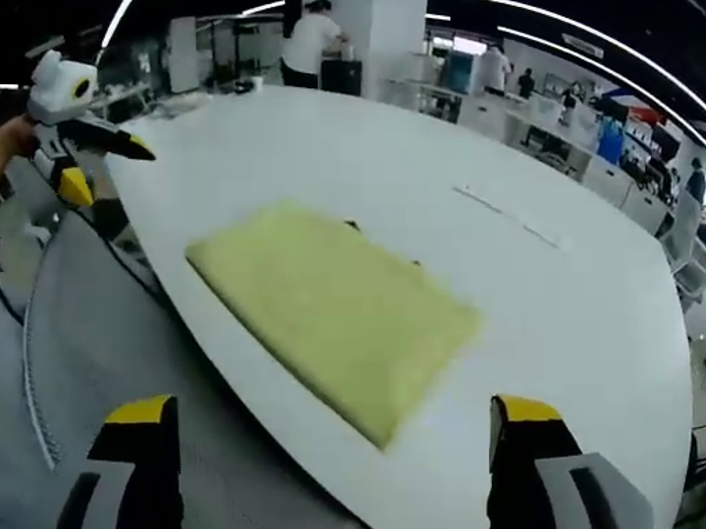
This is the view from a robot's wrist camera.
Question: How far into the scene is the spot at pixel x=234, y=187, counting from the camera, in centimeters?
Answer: 54.1 cm.

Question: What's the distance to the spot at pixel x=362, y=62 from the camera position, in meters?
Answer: 2.427 m.

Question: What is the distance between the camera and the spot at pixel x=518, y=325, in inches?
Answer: 13.3 in.

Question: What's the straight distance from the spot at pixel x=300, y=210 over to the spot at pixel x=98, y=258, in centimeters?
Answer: 37.5 cm.

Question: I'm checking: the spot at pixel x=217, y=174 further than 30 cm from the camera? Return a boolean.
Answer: True

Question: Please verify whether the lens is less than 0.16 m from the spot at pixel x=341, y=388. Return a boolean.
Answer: False

